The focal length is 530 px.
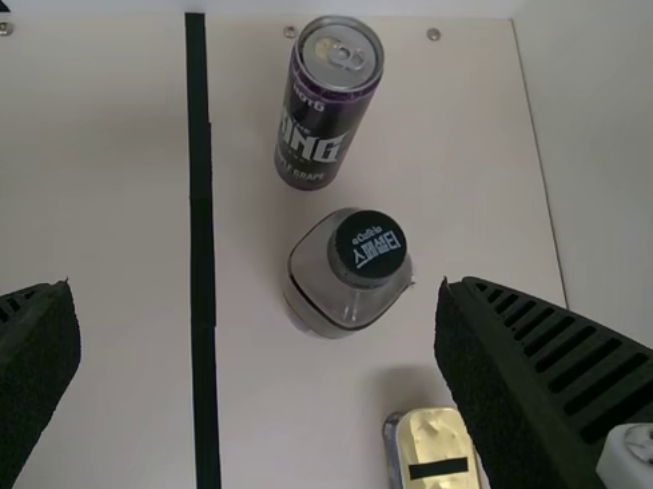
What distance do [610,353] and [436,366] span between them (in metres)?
0.359

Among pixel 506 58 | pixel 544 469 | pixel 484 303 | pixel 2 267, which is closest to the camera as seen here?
pixel 544 469

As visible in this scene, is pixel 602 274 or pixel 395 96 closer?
pixel 602 274

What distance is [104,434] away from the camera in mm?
374

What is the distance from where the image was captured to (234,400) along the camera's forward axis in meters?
0.397

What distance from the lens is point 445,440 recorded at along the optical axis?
37.1 cm

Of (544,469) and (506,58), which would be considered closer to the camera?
(544,469)

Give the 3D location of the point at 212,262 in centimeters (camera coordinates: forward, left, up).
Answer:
(42.4, 9.3, -1.5)

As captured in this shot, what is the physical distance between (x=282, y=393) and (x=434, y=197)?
0.216 m

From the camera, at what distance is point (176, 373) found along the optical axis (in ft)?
1.296

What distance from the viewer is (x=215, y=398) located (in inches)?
15.53

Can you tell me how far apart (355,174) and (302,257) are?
176 mm

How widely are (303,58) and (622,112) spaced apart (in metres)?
0.250

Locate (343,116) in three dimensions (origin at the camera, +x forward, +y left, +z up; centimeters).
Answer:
(33.8, -1.1, 8.1)

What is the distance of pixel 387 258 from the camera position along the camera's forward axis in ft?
0.901

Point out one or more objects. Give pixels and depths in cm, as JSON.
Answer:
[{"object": "black strip", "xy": [203, 207], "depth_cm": 43.6}, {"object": "can", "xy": [325, 107], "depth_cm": 32.8}]

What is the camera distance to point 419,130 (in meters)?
0.490

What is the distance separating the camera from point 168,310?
0.407m
